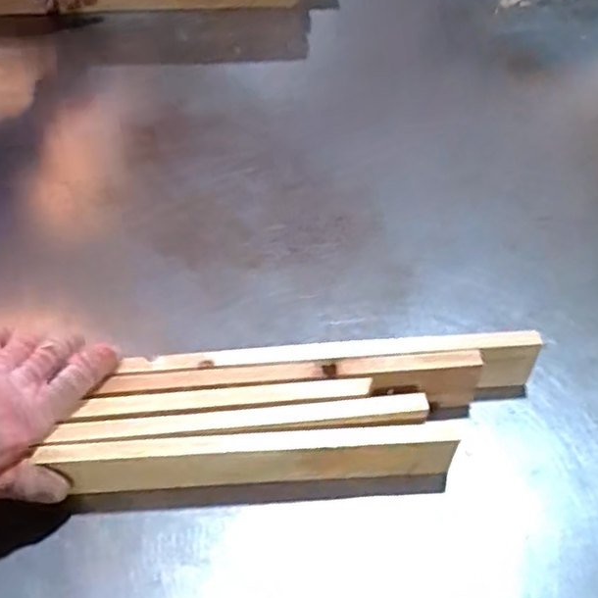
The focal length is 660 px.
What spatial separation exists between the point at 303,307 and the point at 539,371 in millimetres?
216

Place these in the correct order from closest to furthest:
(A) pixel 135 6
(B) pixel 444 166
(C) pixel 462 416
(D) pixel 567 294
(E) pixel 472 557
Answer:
(E) pixel 472 557 → (C) pixel 462 416 → (D) pixel 567 294 → (B) pixel 444 166 → (A) pixel 135 6

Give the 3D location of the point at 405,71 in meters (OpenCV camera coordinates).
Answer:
(0.136, -0.292, 0.841)

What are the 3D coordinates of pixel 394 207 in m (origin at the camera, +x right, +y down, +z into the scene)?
(0.100, -0.095, 0.684)

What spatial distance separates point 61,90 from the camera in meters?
0.856

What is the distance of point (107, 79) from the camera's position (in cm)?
85.1

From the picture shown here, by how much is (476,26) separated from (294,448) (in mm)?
671

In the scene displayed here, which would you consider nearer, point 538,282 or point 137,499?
point 137,499

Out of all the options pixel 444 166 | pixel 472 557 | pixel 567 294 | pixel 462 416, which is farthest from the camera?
pixel 444 166

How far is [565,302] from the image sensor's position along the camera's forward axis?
1.971ft

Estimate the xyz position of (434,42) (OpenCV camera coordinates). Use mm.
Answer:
(181, -341, 874)

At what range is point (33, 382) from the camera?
478 millimetres

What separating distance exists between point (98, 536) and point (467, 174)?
19.75 inches

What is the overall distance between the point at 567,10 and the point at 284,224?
1.762ft

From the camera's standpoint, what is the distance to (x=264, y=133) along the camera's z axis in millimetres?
790

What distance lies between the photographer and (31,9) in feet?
3.056

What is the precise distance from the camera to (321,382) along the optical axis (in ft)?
1.653

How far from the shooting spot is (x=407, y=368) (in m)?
0.510

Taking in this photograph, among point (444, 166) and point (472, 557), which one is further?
point (444, 166)

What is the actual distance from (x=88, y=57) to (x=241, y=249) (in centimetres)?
42.0

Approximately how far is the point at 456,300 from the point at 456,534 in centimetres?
21.6

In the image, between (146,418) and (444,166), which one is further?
(444,166)

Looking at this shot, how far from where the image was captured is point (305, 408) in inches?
19.38
